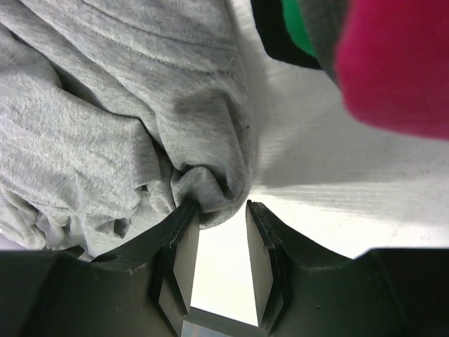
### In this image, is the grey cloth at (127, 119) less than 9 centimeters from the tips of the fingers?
Yes

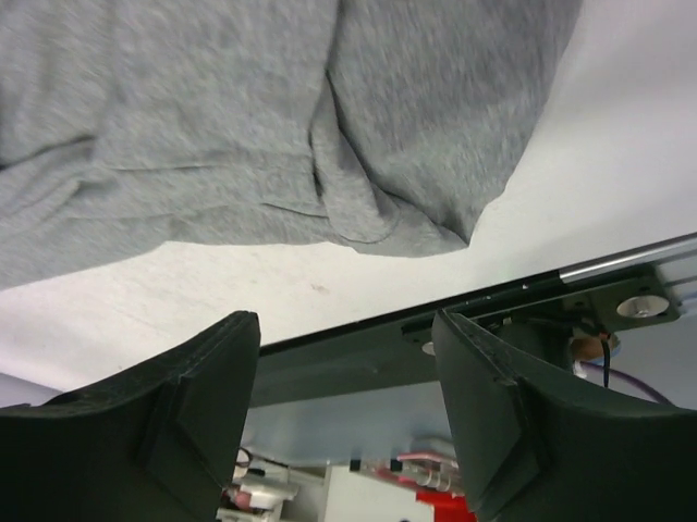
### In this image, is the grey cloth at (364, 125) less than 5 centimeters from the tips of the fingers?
No

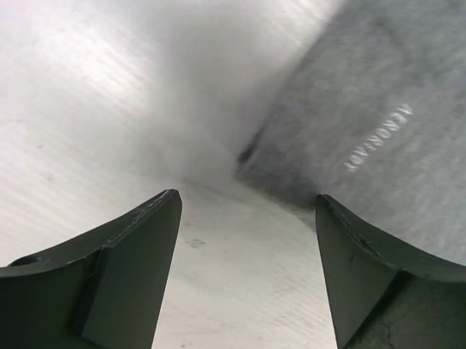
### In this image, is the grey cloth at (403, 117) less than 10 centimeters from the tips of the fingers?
Yes

